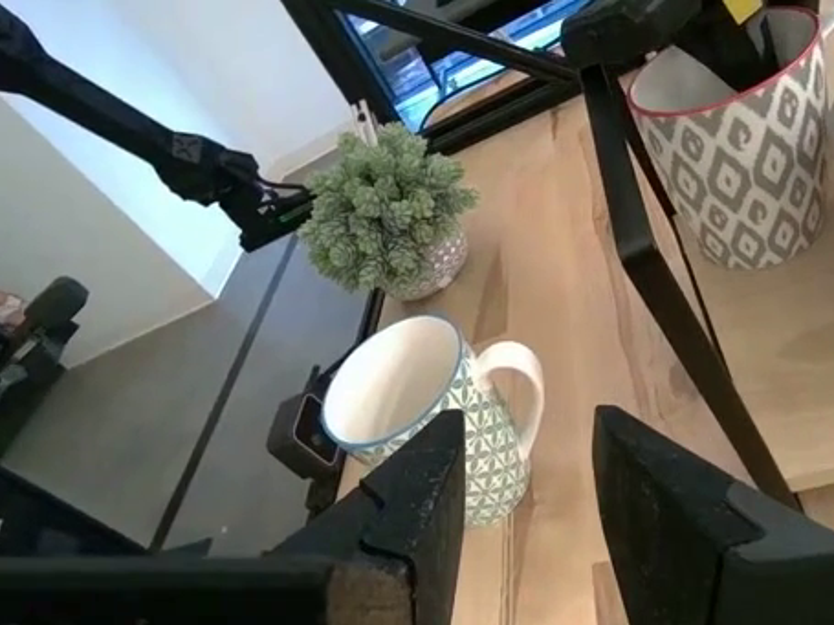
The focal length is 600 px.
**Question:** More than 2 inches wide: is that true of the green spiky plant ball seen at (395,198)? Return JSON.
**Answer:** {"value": true}

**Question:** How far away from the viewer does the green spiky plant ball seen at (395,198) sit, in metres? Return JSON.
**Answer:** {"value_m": 0.458}

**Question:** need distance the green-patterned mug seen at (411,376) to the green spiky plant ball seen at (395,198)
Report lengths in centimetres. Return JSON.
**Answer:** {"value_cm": 17.4}

